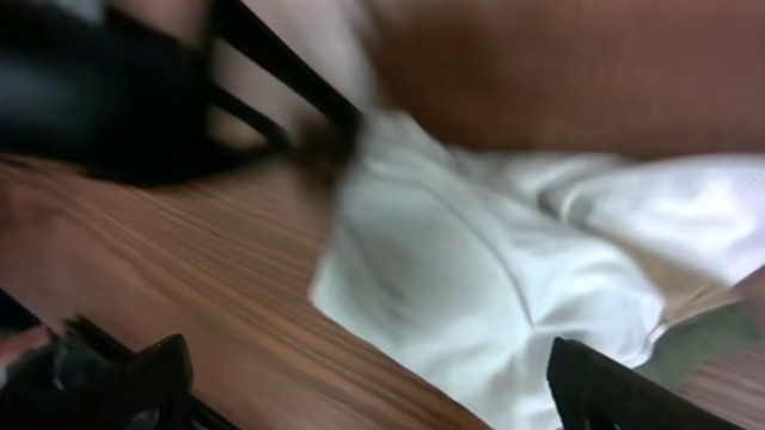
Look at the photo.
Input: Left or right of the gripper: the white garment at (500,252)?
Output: right
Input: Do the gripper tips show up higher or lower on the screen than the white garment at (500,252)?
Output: lower
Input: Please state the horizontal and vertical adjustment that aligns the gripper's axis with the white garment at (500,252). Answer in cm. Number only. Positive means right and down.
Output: (6.1, 2.8)
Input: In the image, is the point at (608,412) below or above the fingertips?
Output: below
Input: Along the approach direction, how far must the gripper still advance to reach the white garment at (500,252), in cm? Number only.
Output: 9.9
